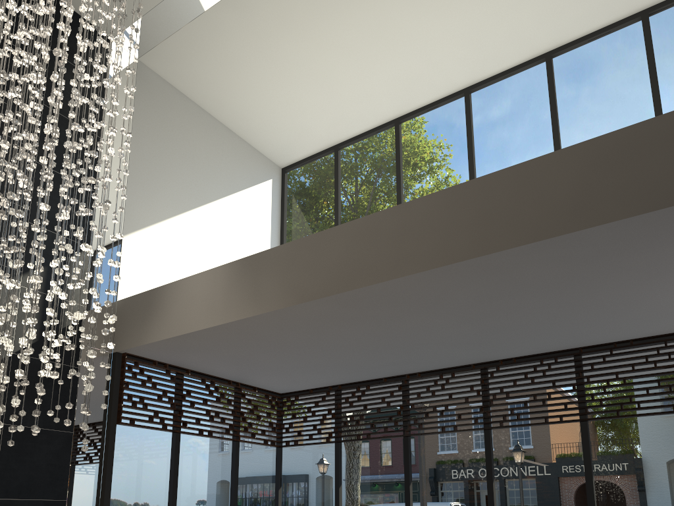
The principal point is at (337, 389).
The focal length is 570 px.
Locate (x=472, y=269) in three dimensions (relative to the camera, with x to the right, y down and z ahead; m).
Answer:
(0.81, -0.72, 3.42)

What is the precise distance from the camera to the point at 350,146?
7.09 metres

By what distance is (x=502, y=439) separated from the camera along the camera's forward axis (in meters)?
5.35

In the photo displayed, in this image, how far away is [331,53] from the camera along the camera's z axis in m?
5.78

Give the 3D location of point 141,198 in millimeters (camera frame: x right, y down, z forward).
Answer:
(-1947, -1902, 5661)

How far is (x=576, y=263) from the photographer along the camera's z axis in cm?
335

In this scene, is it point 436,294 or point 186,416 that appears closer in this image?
point 436,294

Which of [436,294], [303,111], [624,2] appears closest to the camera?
[436,294]

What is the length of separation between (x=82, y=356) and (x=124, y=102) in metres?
2.65

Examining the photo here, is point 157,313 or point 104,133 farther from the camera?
point 104,133

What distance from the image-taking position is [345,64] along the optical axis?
5921mm

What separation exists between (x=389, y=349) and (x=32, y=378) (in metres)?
2.96

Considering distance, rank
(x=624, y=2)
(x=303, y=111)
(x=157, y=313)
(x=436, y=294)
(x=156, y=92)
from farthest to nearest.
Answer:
(x=303, y=111), (x=156, y=92), (x=624, y=2), (x=157, y=313), (x=436, y=294)

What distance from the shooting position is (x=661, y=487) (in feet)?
14.9

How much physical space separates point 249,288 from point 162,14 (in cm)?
309

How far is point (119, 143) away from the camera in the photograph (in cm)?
552

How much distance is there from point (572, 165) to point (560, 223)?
328mm

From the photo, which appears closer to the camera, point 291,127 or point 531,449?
point 531,449

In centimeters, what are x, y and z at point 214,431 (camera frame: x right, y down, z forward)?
(-128, 44, 593)

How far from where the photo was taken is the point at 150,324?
16.1ft

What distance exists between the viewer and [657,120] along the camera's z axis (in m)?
2.83

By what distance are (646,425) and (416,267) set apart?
2611mm

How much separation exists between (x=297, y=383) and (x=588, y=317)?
10.4 feet
